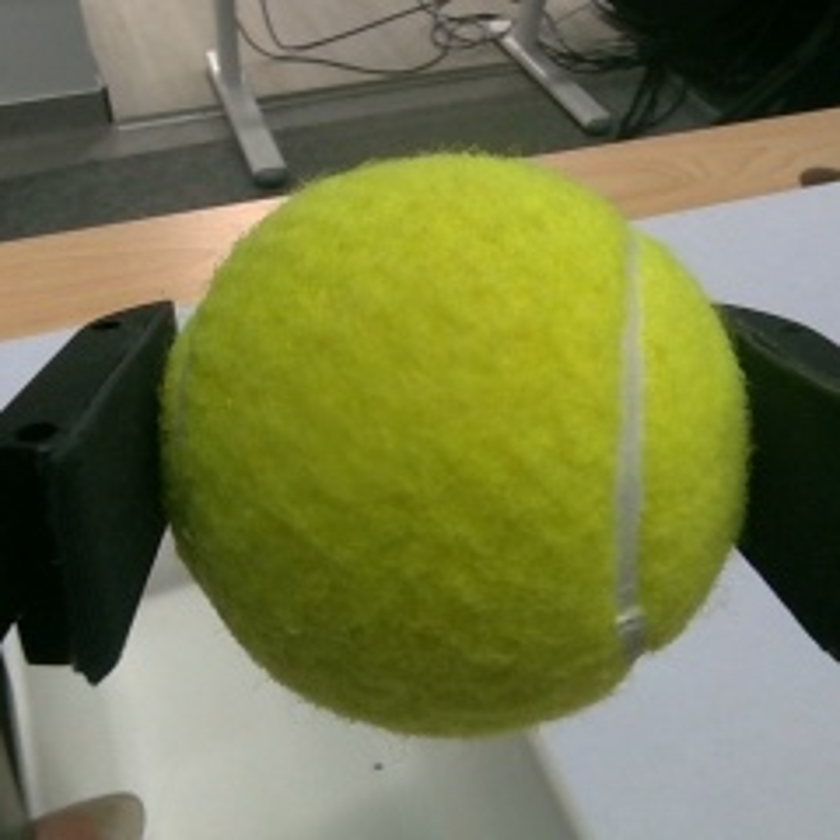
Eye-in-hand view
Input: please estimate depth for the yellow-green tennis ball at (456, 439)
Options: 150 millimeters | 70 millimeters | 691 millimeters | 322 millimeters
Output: 70 millimeters
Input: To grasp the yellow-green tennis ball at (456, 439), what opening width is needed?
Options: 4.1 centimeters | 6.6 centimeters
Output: 6.6 centimeters
